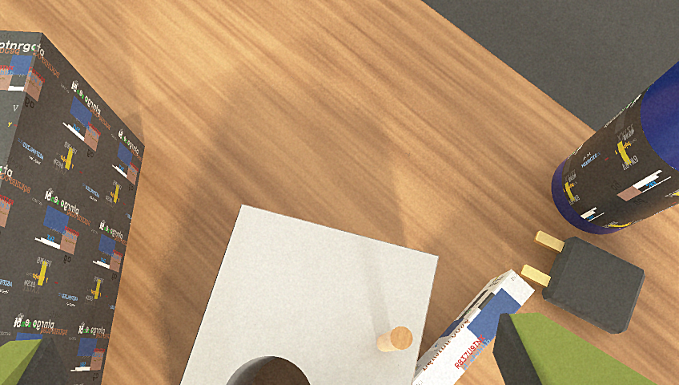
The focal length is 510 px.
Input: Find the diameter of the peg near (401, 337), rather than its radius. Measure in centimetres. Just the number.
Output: 0.7
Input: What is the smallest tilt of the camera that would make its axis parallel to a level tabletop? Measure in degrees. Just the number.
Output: 72
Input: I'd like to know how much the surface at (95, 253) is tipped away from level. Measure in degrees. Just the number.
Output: 90
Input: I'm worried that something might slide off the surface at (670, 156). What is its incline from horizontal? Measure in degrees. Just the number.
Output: 90
